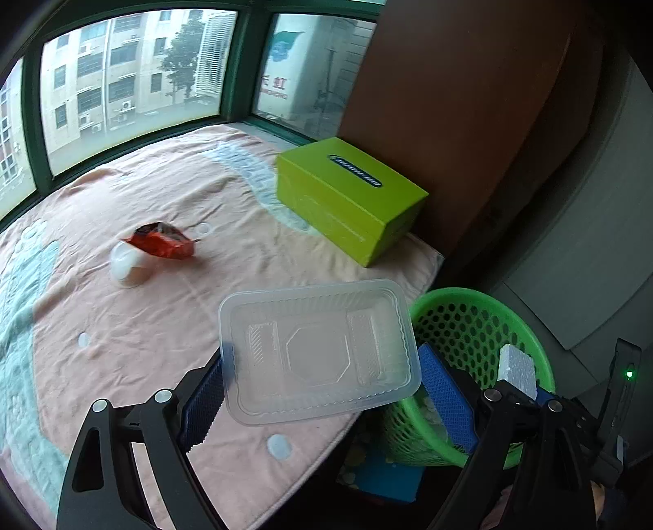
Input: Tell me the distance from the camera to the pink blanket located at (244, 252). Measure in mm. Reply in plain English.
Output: The distance from the camera to the pink blanket located at (244, 252) is 323 mm.
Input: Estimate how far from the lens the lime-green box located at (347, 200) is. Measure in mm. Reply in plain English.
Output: Along the camera's viewing axis, the lime-green box located at (347, 200) is 311 mm out.
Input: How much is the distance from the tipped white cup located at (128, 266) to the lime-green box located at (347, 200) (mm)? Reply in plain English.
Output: The vector from the tipped white cup located at (128, 266) to the lime-green box located at (347, 200) has a length of 291 mm.
